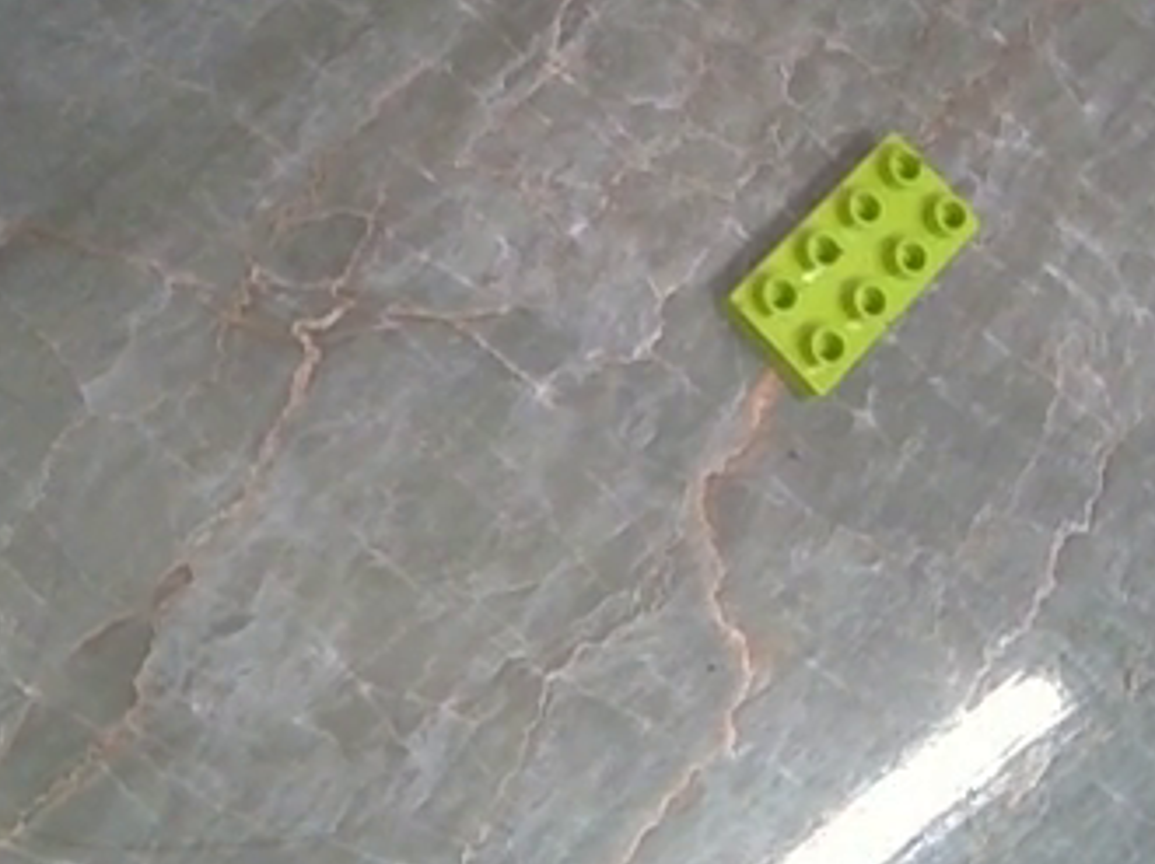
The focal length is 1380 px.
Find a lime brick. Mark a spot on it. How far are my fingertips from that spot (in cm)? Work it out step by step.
Where the fingertips would meet: at (588, 824), depth ≈ 9.4 cm
Lime brick: at (862, 257), depth ≈ 32.6 cm
Ahead = object depth − fingertip depth = 32.6 − 9.4 = 23.2 cm
Right of the fingertips ≈ 6.8 cm
Down from the fingertips ≈ -4.8 cm
Total distance = √(ahead² + right² + down²) = √(23.2² + 6.8² + (-4.8)²) = 24.6 cm
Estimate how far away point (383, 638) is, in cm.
28.6
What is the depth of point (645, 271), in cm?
32.0
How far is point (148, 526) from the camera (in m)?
0.28
